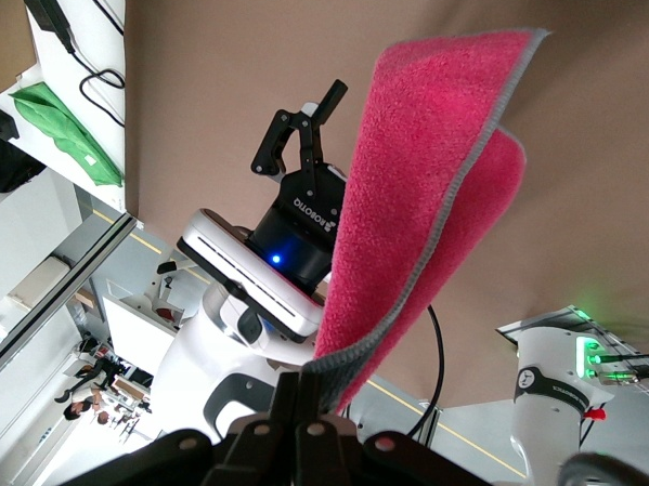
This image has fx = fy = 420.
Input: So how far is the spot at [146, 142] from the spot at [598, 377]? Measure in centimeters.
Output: Approx. 109.6 cm.
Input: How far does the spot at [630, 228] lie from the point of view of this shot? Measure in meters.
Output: Approx. 0.604 m.
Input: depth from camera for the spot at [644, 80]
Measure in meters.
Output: Approx. 0.458 m.
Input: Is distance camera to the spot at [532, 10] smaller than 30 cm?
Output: No.
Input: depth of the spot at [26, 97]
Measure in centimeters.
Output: Approx. 103.0 cm.
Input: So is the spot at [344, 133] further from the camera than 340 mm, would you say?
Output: Yes.
